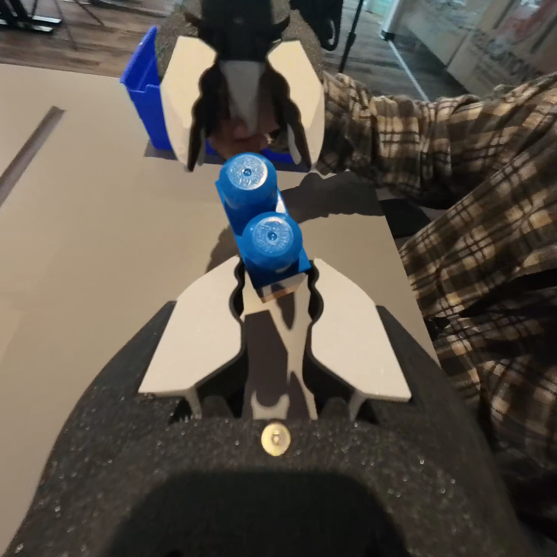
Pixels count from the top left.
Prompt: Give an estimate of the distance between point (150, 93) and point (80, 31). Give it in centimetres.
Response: 306.9

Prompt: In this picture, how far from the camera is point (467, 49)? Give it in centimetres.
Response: 221.2

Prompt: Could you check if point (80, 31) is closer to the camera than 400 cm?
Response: yes

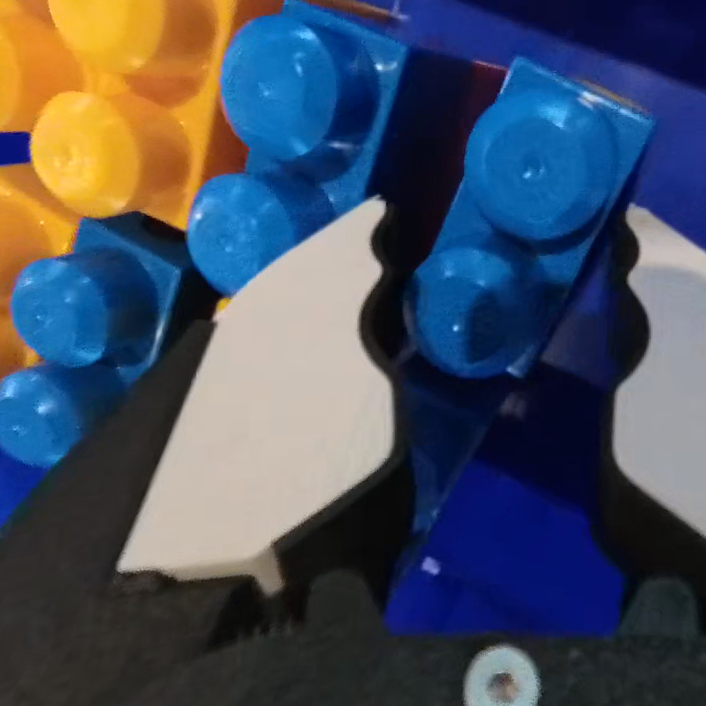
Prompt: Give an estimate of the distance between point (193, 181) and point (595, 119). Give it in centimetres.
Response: 9.8

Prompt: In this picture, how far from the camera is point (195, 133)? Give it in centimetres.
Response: 15.2

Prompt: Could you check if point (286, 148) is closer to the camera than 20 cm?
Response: yes

